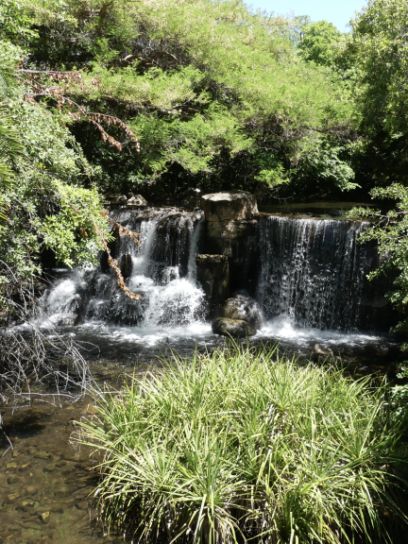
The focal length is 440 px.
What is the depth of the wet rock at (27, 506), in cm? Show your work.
Edge pixels: (16, 508), (37, 501)
Real size ≈ 23.3 cm
Size in the image = √((37 − 16)² + (508 − 501)²) = 22 px
Distance from the camera = focal length × real size / size in the image = 440 × 23.3 / 22 = 466.0 cm
